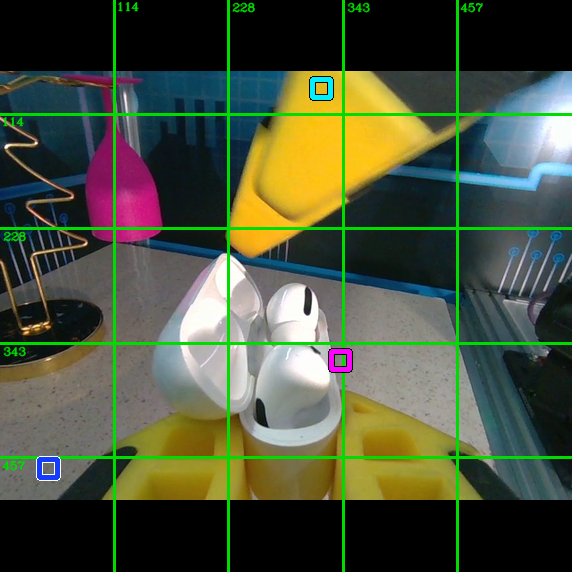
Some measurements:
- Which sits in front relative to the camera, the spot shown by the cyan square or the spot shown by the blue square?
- the spot shown by the cyan square
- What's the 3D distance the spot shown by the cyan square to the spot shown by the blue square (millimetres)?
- roughly 367 mm
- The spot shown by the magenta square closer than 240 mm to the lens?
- nope
